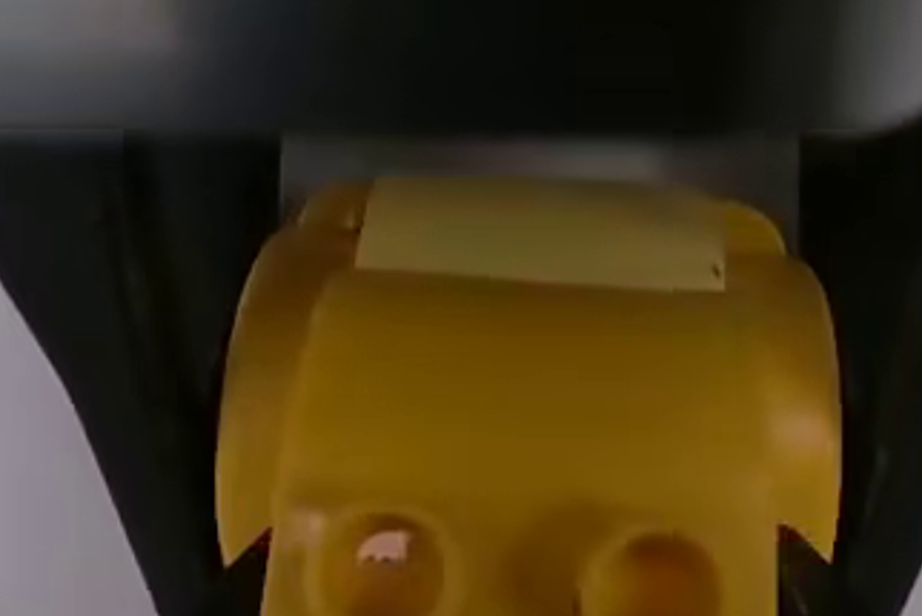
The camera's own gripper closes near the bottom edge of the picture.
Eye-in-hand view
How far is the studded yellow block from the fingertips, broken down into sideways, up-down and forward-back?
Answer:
Right: 0.0 in; up: 0.9 in; back: 0.4 in
